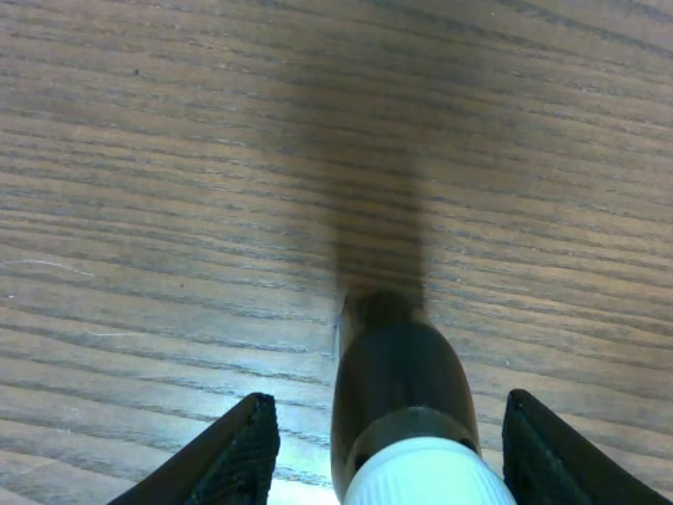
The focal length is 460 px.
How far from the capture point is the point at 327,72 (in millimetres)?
162

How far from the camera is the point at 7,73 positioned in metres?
0.164

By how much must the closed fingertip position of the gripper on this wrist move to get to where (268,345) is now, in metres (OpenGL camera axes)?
(-0.033, 0.000, -0.075)

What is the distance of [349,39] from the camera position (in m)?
0.161

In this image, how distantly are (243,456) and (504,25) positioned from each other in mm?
161

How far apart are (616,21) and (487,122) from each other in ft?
0.202

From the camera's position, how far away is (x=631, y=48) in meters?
0.159

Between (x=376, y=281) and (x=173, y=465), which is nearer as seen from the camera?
(x=173, y=465)

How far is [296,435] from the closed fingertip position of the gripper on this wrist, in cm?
8.8

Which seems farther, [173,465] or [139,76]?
[139,76]

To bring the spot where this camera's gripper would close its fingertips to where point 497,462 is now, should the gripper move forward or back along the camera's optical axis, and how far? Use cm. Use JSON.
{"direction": "back", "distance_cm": 2.2}

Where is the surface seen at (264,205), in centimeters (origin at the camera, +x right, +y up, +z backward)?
(-2.5, 1.7, -16.6)

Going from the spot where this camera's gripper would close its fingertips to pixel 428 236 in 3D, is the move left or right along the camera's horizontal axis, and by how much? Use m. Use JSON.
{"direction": "right", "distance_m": 0.026}

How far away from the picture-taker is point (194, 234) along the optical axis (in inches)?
6.58

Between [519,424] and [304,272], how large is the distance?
0.104 m

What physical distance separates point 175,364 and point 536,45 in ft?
0.575

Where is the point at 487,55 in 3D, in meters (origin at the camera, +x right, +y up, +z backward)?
(0.055, 0.071, -0.160)

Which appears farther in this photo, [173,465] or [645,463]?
[645,463]

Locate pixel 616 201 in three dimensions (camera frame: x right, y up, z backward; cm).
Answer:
(10.6, 2.0, -16.3)

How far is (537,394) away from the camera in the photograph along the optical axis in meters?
0.170

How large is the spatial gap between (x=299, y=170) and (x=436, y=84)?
5.8 cm

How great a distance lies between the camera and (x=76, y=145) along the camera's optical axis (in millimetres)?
165

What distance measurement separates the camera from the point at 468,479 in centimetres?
6.4

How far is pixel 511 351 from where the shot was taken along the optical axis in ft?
0.553

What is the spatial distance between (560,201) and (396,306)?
0.241ft
